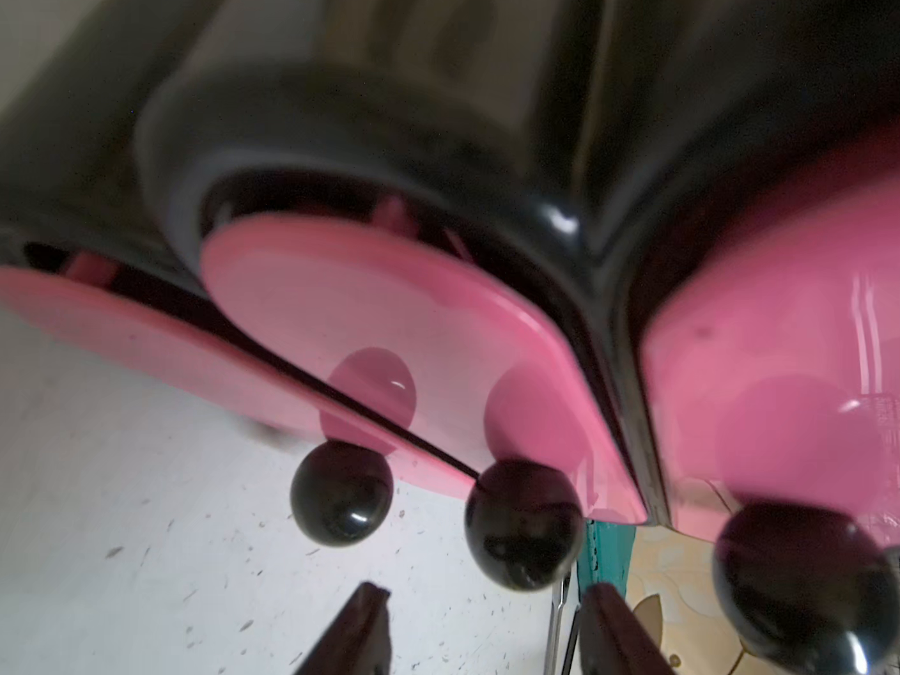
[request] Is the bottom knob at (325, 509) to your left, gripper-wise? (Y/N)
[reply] Y
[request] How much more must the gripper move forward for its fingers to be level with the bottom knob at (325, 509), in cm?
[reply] around 2.9 cm
